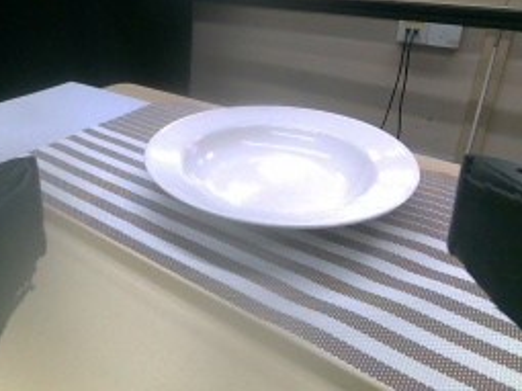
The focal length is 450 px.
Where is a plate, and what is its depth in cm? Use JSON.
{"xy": [275, 166], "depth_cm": 39.1}
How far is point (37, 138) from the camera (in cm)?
47.3
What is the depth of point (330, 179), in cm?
36.7
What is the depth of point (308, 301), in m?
0.252
